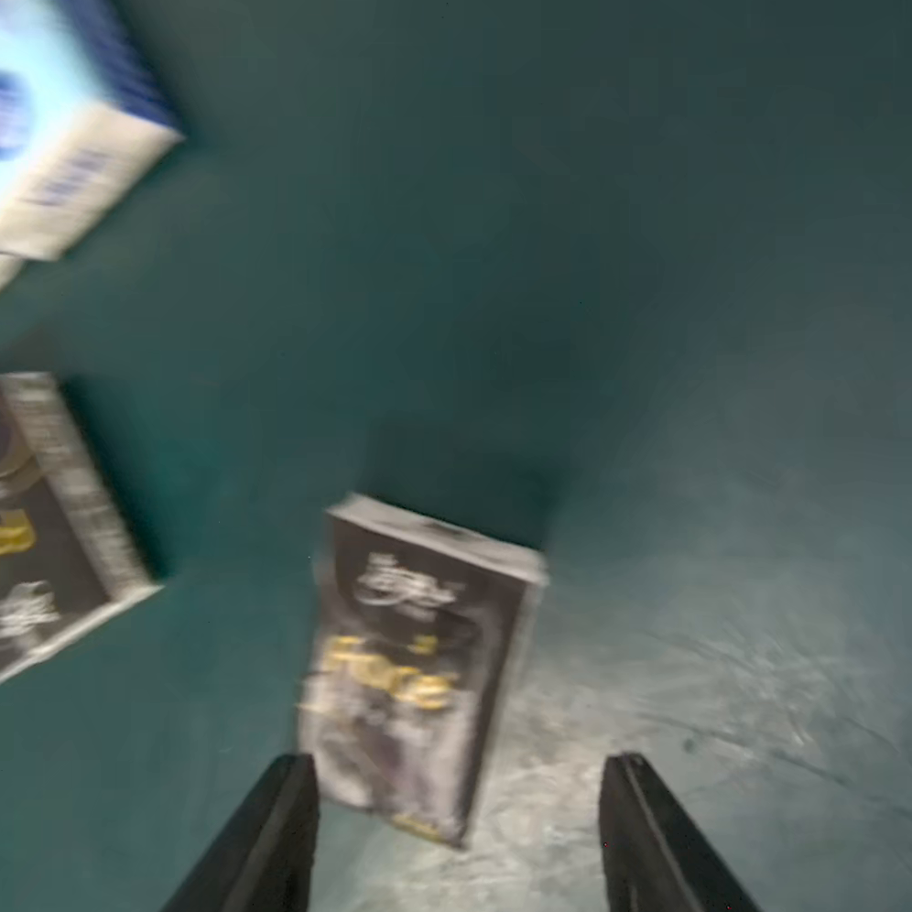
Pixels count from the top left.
1. The storage box @ (30, 114), left or right of the fingertips, and how much, in mm? Leave out the unit. Positive means right.
-91
2. Gripper-to-black pack @ (427, 591) alignment offset, please. Answer in mm. Leave out the unit. Positive means right and down.
(-2, -7)
3. State the up/down offset of the storage box @ (30, 114) from the gripper's pointing line in the end effector's frame. Answer in mm. Leave out the unit. Count down as positive.
-89
4. How far does the hand need to go straight ahead to be even with the storage box @ (30, 114), in mm? Leave out the unit.
91
5. how far till the fingertips are even with the black pack @ (427, 591)
Answer in mm. Leave out the unit.
40
